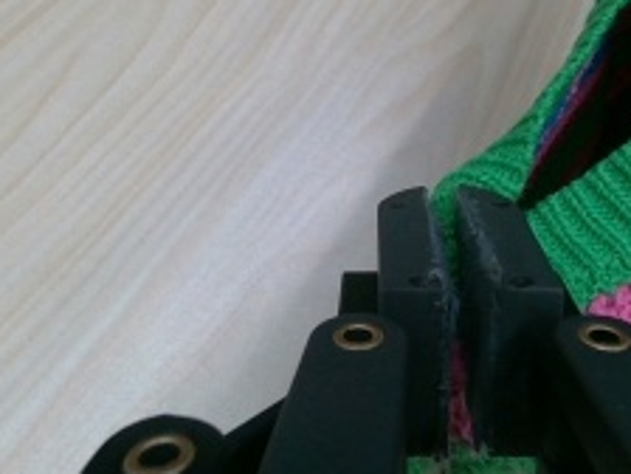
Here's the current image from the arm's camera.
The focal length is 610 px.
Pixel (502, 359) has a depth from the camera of 3 inches.
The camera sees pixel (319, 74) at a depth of 10 inches.
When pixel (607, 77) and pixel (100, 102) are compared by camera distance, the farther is pixel (100, 102).
